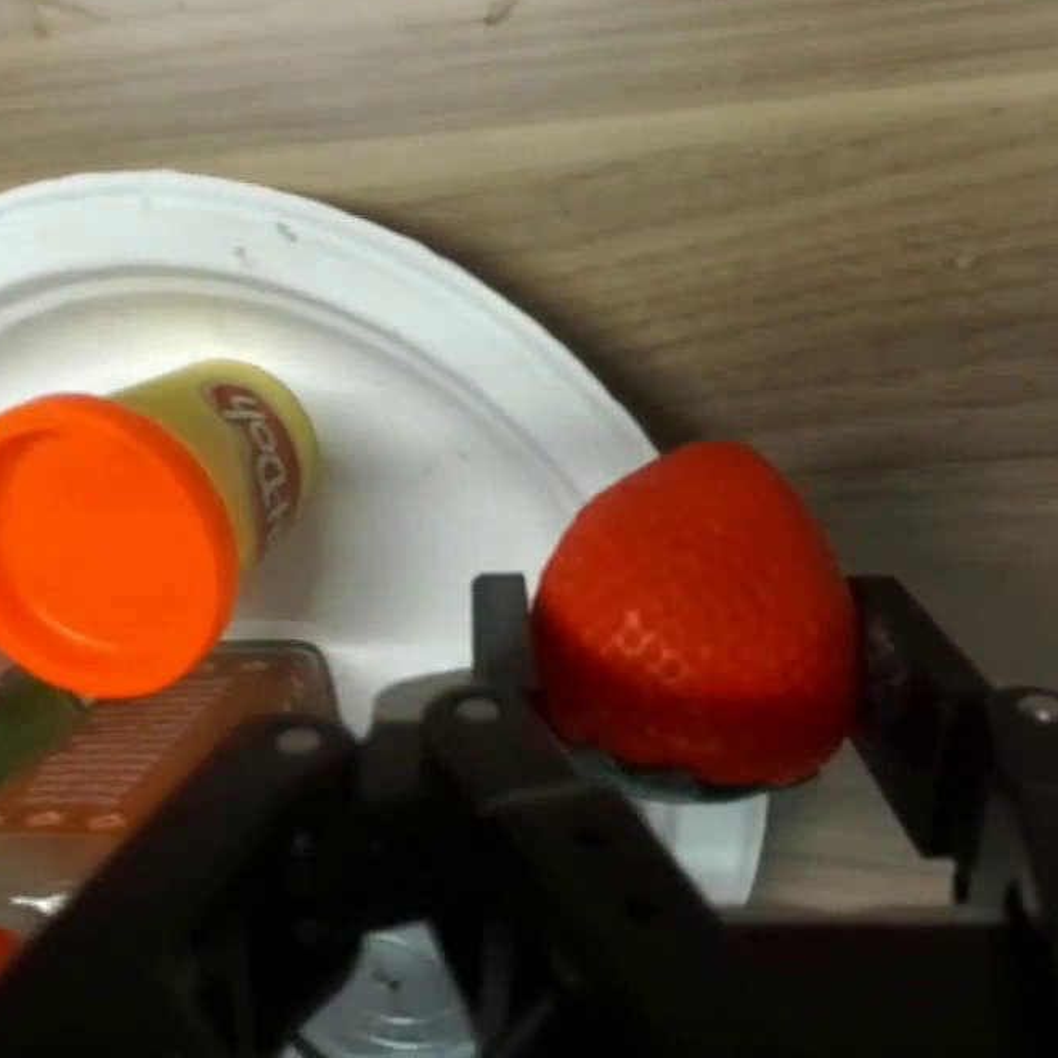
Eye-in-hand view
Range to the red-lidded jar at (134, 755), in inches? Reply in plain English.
From the viewpoint of this photo, the red-lidded jar at (134, 755) is 8.1 inches away.
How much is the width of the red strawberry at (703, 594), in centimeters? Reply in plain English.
Measured across, the red strawberry at (703, 594) comes to 4.2 centimeters.
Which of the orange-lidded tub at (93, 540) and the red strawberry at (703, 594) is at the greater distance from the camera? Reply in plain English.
Seen from the camera, of the orange-lidded tub at (93, 540) and the red strawberry at (703, 594) the further one is the orange-lidded tub.
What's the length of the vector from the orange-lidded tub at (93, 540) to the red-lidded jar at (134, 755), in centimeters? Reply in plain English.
distance from the orange-lidded tub at (93, 540) to the red-lidded jar at (134, 755) is roughly 4.2 centimeters
